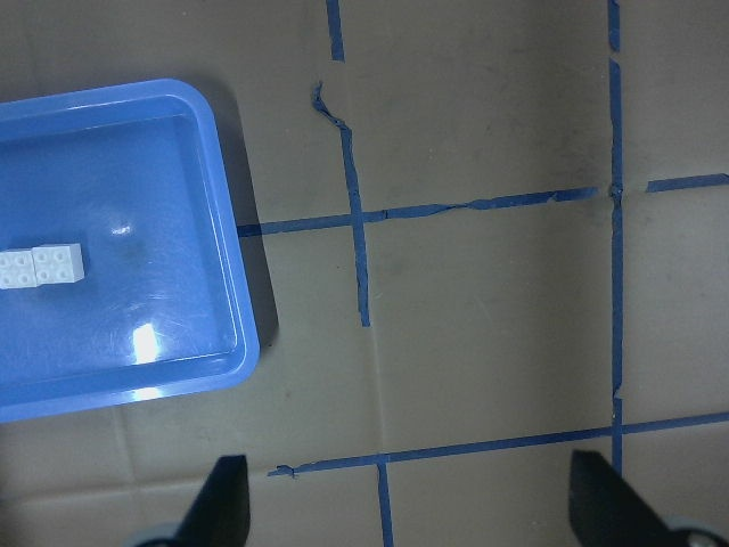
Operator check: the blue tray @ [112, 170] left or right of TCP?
Looks like left.
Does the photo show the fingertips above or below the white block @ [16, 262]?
In the photo, the fingertips are below the white block @ [16, 262].
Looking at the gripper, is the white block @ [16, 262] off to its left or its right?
Left, judging by the image.
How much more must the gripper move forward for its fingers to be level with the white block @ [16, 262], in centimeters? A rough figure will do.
Close to 30cm.
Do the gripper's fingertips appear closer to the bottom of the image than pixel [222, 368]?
Yes.
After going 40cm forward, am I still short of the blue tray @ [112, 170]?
No
